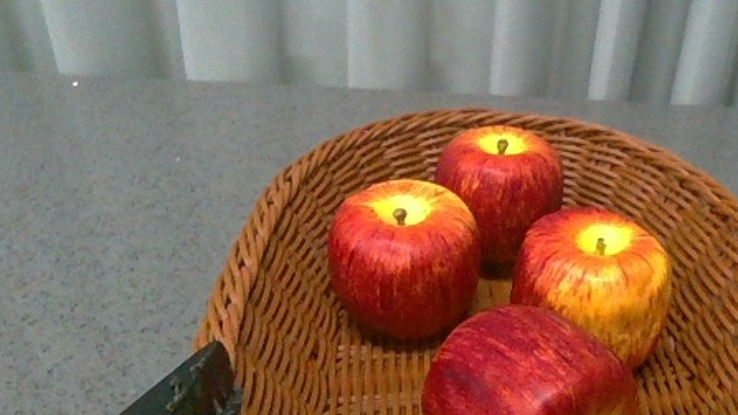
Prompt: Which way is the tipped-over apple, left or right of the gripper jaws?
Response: Right.

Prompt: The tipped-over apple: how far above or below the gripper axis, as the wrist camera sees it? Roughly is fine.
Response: Down 8cm.

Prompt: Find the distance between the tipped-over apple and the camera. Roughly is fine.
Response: 20cm.

